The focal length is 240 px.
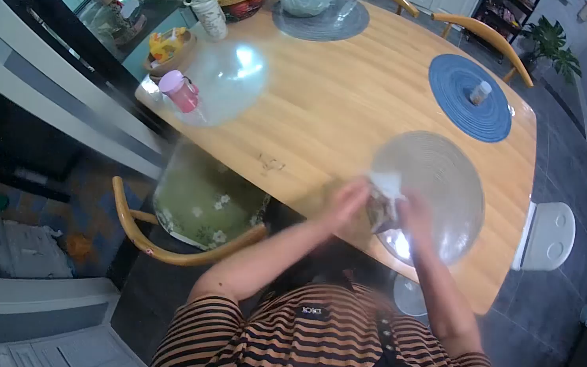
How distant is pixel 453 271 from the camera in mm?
485

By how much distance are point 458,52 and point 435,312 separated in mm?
856

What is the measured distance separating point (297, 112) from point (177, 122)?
359 mm

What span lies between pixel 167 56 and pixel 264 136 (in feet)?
1.543

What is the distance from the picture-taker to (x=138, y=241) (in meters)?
0.563

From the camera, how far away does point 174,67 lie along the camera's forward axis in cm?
68.2

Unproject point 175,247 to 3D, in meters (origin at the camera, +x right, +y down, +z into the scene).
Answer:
(-0.612, 0.327, 1.126)

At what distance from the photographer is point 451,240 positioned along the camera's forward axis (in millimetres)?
510

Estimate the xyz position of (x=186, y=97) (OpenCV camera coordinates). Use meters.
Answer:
(-0.323, -0.264, 0.657)

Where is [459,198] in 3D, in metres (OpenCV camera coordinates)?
(0.425, 0.033, 0.522)

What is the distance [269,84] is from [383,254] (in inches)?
21.12

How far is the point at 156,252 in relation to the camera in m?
0.551

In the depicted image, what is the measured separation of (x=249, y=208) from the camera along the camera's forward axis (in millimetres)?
879

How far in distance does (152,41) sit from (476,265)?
3.844 ft

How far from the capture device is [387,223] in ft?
1.338

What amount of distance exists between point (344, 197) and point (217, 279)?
234 mm

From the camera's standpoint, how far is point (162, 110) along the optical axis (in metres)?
0.668

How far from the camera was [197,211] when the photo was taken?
0.885m
